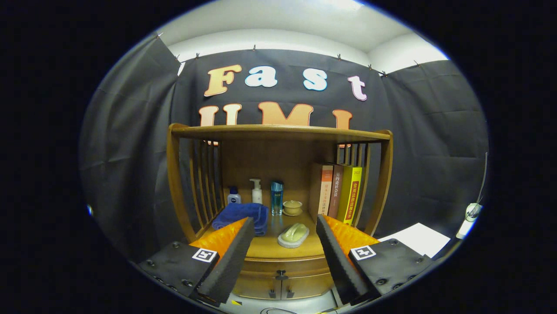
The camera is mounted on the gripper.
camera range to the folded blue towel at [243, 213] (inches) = 18.6
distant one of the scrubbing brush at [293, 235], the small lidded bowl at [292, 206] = small lidded bowl
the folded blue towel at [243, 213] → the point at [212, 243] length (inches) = 16.6
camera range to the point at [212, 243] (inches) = 3.3
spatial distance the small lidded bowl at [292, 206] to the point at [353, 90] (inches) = 42.2
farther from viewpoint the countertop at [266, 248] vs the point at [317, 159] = point at [317, 159]
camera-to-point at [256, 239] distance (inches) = 16.3
